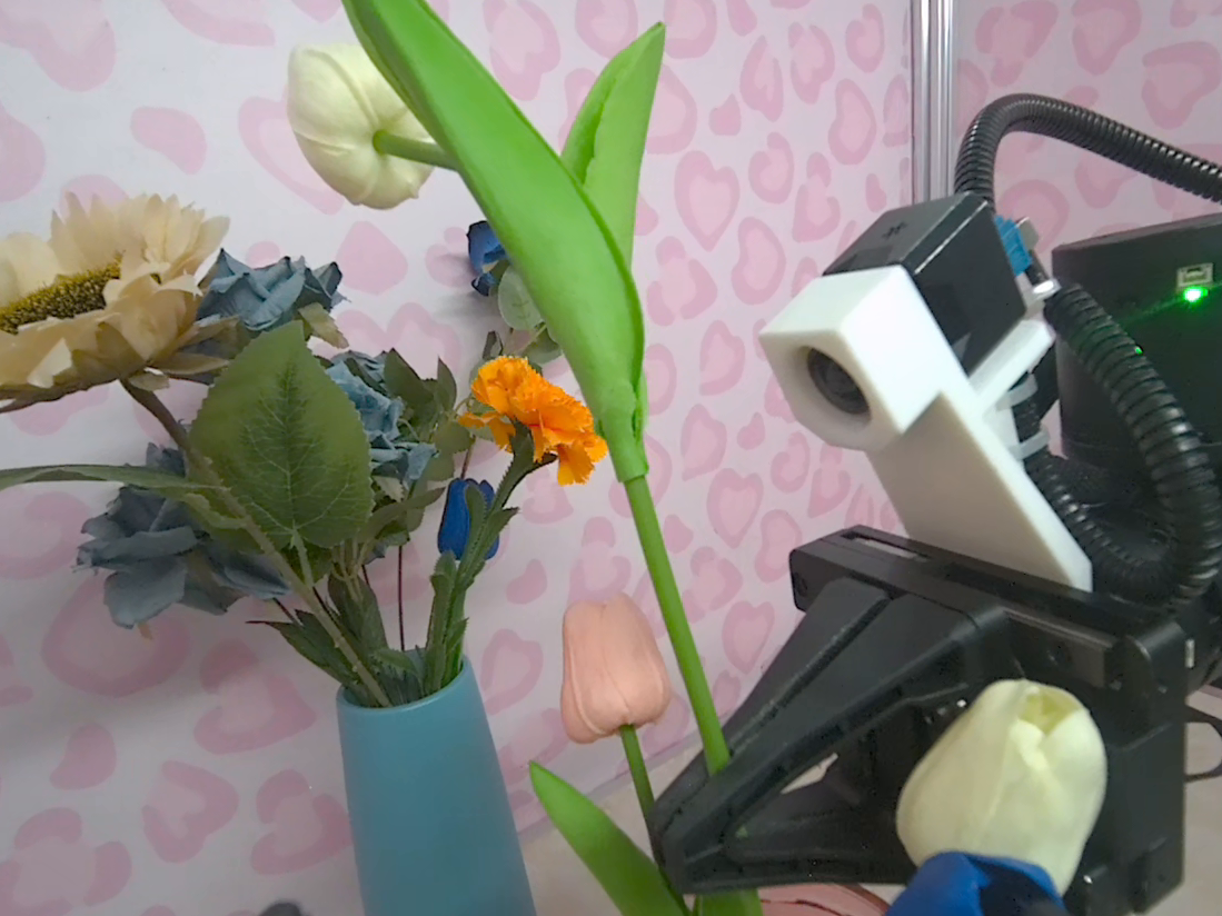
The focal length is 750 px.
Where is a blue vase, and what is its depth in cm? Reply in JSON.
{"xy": [441, 869], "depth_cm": 39.9}
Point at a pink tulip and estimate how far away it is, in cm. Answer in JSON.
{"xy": [619, 694], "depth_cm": 22.6}
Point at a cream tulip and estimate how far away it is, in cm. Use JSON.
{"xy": [1005, 790], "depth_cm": 13.7}
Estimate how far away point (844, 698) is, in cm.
16.5
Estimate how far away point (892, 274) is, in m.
0.15
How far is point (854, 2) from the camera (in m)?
0.72
